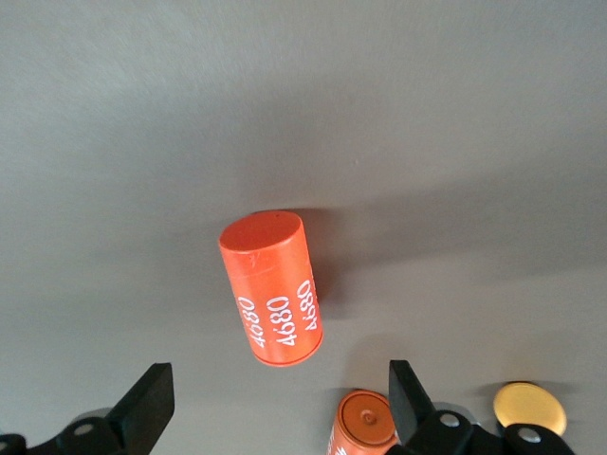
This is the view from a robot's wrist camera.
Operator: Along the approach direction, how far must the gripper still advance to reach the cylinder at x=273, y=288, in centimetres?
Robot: ~2.8 cm.
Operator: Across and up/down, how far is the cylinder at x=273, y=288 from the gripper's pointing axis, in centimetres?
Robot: Left by 0.7 cm, up by 3.0 cm.
